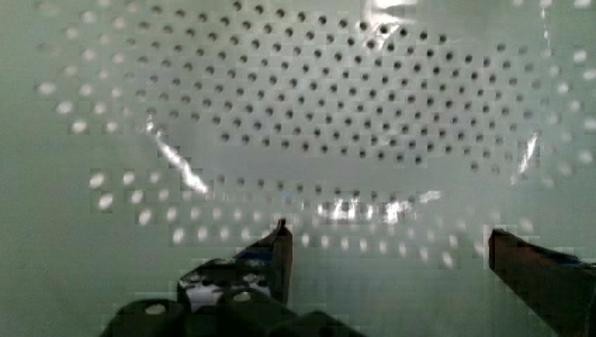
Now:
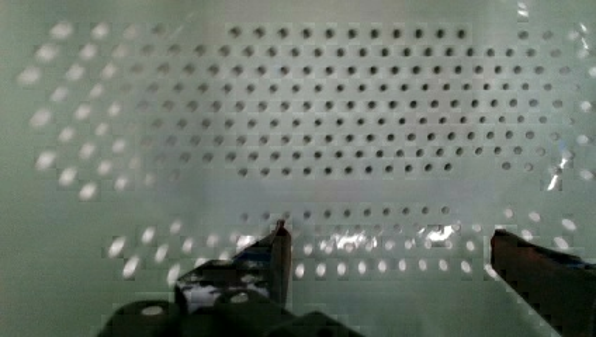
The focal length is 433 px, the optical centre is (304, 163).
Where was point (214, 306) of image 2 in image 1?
on the gripper
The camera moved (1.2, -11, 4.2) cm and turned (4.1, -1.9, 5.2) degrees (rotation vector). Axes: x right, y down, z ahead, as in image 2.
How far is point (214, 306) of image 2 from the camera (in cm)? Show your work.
In image 1: it moves with the camera, so can't triangulate
Estimated depth ~ 10.4 cm
